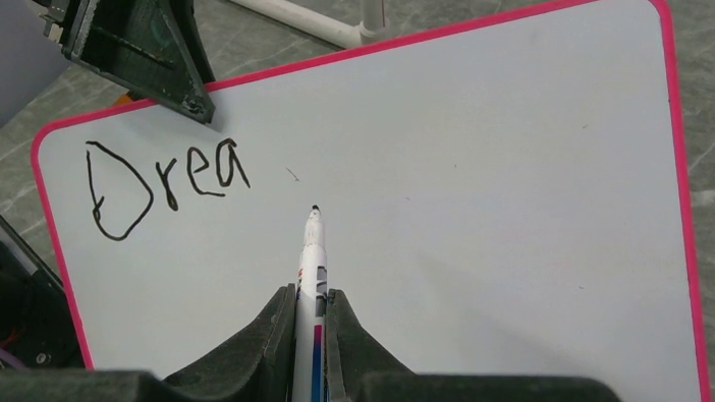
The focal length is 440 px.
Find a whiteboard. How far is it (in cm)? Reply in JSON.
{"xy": [475, 165], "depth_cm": 26.3}
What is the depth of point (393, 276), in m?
0.283
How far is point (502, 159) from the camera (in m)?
0.261
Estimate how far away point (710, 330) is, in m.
0.340
